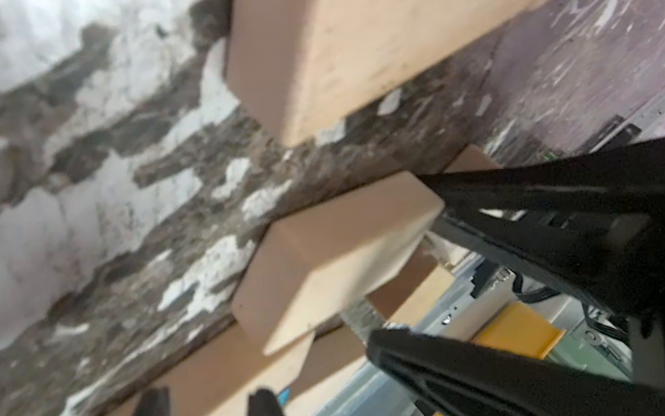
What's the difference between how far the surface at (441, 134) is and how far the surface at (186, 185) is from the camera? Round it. 0.08 m.
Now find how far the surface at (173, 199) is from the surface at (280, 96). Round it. 0.03 m.
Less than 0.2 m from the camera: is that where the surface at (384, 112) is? Yes.
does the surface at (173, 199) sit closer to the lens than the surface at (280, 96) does No.
